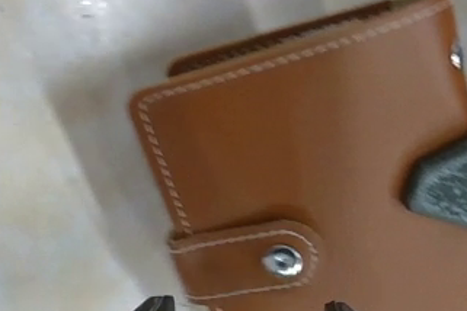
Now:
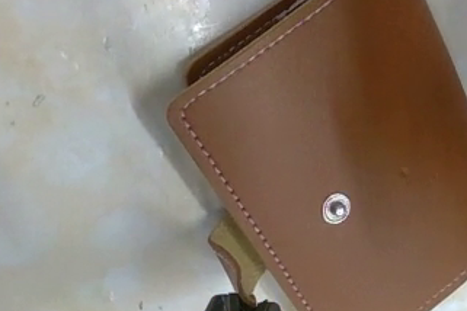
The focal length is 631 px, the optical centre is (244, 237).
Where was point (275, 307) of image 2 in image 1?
moved
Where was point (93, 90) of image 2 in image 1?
out of view
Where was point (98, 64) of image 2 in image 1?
out of view
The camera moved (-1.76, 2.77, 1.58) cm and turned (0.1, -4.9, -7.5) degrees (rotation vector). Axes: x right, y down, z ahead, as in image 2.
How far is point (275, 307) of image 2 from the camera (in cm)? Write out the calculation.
Match in image 1: it moved, so can't triangulate
Depth by eye ≈ 13.6 cm
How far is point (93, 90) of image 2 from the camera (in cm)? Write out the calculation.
Match in image 1: out of view, so can't triangulate
Depth by eye ≈ 15.6 cm
